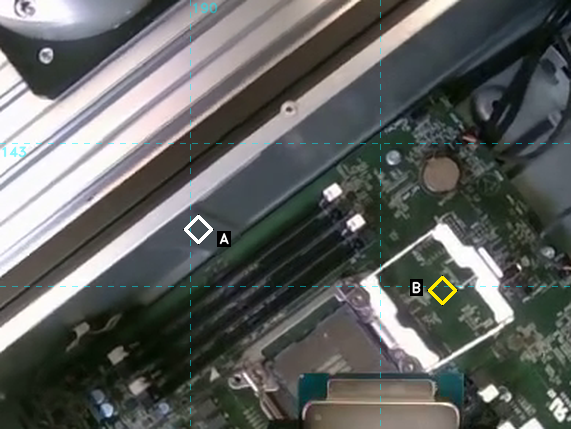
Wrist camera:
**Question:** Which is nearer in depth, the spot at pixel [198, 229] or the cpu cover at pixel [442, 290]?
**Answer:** The spot at pixel [198, 229].

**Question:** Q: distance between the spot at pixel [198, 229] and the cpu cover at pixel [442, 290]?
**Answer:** I get 139 mm.

